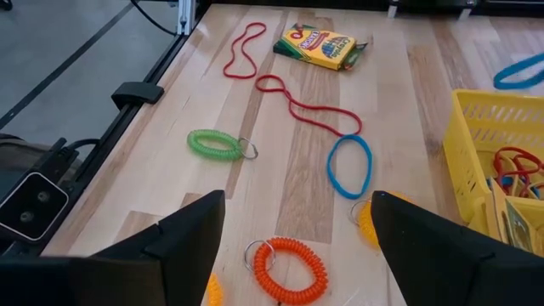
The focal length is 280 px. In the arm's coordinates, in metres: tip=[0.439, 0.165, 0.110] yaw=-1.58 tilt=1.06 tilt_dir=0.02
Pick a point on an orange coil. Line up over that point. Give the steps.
Orange coil: at (286, 245)
Going straight down, the gripper lands at: (294, 285)
Offset right in the image ≈ -0.005 m
Offset up in the image ≈ 0.029 m
Image right, in the arm's axes = (cos(yaw), sin(yaw)) = (cos(-1.58), sin(-1.58)) = (-0.009, -1.000)
Image up, in the arm's axes = (-sin(yaw), cos(yaw)) = (1.000, -0.009)
Move = offset right × image right + offset up × image up = -0.005 × (-0.009, -1.000) + 0.029 × (1.000, -0.009) = (0.029, 0.005) m
New position = tip + move = (0.439, 0.165) + (0.029, 0.005) = (0.468, 0.170) m
Distance to move = √(0.029² + 0.005²) = 0.029 m
Lined up before moving (within 0.02 m)? 0.029 ≥ 0.02, so no
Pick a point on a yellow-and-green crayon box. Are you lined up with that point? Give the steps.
Yellow-and-green crayon box: at (324, 48)
Going straight down, the gripper lands at: (294, 285)
Offset right in the image ≈ 0.052 m
Offset up in the image ≈ 0.289 m
Image right, in the arm's axes = (cos(yaw), sin(yaw)) = (cos(-1.58), sin(-1.58)) = (-0.009, -1.000)
Image up, in the arm's axes = (-sin(yaw), cos(yaw)) = (1.000, -0.009)
Move = offset right × image right + offset up × image up = 0.052 × (-0.009, -1.000) + 0.289 × (1.000, -0.009) = (0.289, -0.055) m
New position = tip + move = (0.439, 0.165) + (0.289, -0.055) = (0.728, 0.110) m
Distance to move = √(0.289² + (-0.055)²) = 0.294 m
Lined up (within 0.02 m)? 0.294 ≥ 0.02, so no
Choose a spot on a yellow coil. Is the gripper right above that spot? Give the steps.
Yellow coil: at (214, 289)
Going straight down, the gripper lands at: (294, 285)
Offset right in the image ≈ -0.057 m
Offset up in the image ≈ -0.004 m
Image right, in the arm's axes = (cos(yaw), sin(yaw)) = (cos(-1.58), sin(-1.58)) = (-0.009, -1.000)
Image up, in the arm's axes = (-sin(yaw), cos(yaw)) = (1.000, -0.009)
Move = offset right × image right + offset up × image up = -0.057 × (-0.009, -1.000) + (-0.004) × (1.000, -0.009) = (-0.003, 0.057) m
New position = tip + move = (0.439, 0.165) + (-0.003, 0.057) = (0.436, 0.222) m
Distance to move = √((-0.003)² + 0.057²) = 0.057 m
Lined up (within 0.02 m)? 0.057 ≥ 0.02, so no
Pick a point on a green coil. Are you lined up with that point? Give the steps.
Green coil: at (222, 154)
Going straight down, the gripper lands at: (294, 285)
Offset right in the image ≈ -0.066 m
Offset up in the image ≈ 0.120 m
Image right, in the arm's axes = (cos(yaw), sin(yaw)) = (cos(-1.58), sin(-1.58)) = (-0.009, -1.000)
Image up, in the arm's axes = (-sin(yaw), cos(yaw)) = (1.000, -0.009)
Move = offset right × image right + offset up × image up = -0.066 × (-0.009, -1.000) + 0.120 × (1.000, -0.009) = (0.121, 0.065) m
New position = tip + move = (0.439, 0.165) + (0.121, 0.065) = (0.560, 0.230) m
Distance to move = √(0.121² + 0.065²) = 0.137 m
Lined up (within 0.02 m)? 0.137 ≥ 0.02, so no
